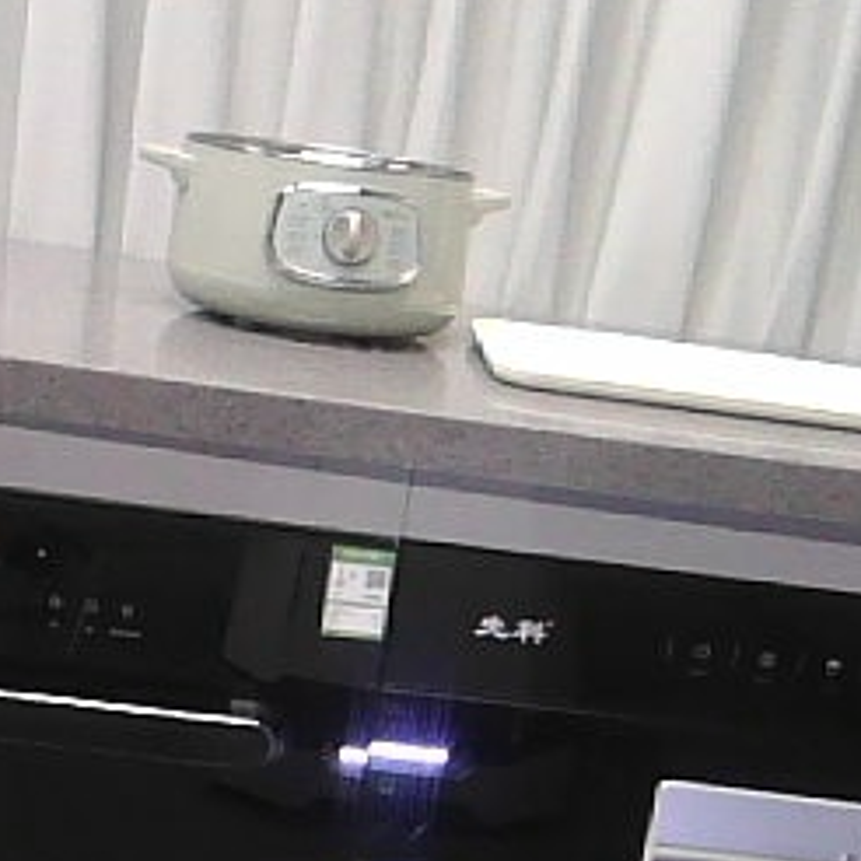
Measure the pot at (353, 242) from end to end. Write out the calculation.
Physical span ≈ 23.2 cm
Opposite edges: (171, 220), (463, 256)
Span in the image = √((463 − 171)² + (256 − 220)²) = 294 px
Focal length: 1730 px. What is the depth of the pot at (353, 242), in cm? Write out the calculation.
Distance = focal length × physical span / span in the image = 1730 × 23.2 / 294 = 136.5 cm
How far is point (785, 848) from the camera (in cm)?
127.3
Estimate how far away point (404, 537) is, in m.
1.181
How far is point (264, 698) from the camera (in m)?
1.219
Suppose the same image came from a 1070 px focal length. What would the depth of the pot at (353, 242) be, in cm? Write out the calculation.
Distance = focal length × physical span / span in the image = 1070 × 23.2 / 294 = 84.4 cm
